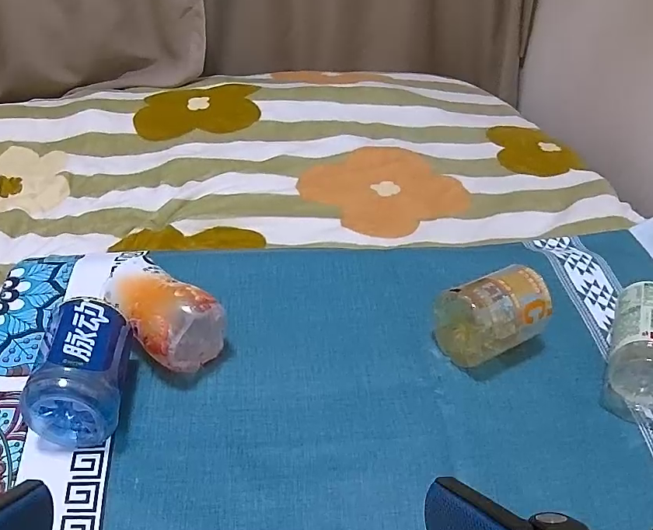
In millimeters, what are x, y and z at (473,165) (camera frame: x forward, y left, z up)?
(1068, -280, 193)

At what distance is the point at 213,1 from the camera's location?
136.9cm

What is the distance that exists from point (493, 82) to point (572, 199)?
71.6cm

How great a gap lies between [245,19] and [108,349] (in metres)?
1.274

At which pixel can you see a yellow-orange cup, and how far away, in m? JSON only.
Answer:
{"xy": [494, 315], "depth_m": 0.397}

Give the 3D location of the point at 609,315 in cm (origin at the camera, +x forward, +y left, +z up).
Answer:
(49.0, -26.2, -3.8)

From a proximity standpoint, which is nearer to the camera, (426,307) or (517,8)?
(426,307)

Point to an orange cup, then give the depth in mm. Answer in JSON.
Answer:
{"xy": [177, 319], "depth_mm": 374}

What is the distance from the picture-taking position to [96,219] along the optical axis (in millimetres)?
891

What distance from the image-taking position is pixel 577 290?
514 mm

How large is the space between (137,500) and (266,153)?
2.640 ft

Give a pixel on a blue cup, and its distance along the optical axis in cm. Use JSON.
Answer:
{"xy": [78, 374], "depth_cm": 32.1}

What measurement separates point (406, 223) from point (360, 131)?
0.303 meters

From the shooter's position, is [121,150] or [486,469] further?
[121,150]

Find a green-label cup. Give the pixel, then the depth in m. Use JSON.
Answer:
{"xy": [644, 350], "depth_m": 0.380}

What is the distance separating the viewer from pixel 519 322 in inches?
16.06

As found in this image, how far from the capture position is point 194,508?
31.8 centimetres

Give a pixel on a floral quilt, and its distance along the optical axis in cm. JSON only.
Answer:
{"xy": [173, 163], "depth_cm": 101.5}

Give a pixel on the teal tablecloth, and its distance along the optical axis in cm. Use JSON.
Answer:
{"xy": [290, 435], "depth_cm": 36.8}

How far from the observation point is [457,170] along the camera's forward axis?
1.047 metres

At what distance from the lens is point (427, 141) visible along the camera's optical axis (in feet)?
3.688

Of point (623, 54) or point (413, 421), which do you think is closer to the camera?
point (413, 421)

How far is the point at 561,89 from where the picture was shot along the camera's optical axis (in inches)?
53.17
